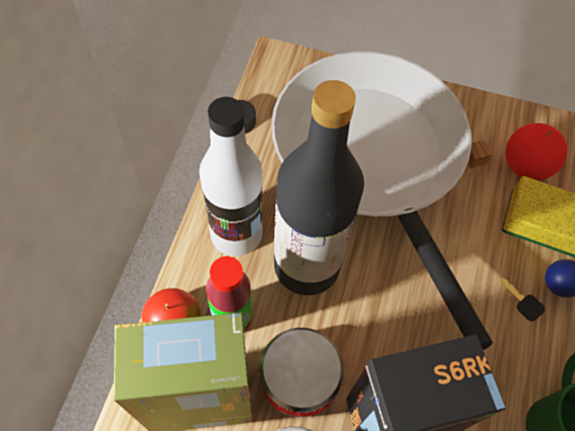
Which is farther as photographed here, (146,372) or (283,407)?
(283,407)

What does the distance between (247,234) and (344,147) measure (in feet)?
0.714

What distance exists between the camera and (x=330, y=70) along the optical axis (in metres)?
0.785

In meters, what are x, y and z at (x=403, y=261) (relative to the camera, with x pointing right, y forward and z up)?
(0.134, 0.699, -0.053)

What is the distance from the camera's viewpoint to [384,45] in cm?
182.2

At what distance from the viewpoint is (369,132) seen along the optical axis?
2.545ft

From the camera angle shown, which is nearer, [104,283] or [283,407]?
[283,407]

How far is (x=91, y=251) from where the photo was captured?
4.061ft

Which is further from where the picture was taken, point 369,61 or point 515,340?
point 369,61

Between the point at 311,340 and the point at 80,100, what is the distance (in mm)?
638

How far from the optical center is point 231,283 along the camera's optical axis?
54.1 cm

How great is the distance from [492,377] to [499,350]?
18.9cm

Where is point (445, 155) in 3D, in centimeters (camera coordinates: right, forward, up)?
(19.6, 75.4, 7.4)

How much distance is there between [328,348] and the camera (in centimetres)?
61.3

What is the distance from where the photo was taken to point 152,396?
1.482 ft

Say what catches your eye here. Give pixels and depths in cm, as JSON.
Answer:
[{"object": "key", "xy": [526, 303], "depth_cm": 67.7}, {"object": "box", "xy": [183, 373], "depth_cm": 46.0}, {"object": "cube", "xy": [479, 154], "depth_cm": 74.3}, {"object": "bottle", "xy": [229, 289], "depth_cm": 54.6}]

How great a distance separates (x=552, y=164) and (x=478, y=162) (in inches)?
3.34

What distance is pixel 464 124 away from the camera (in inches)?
29.14
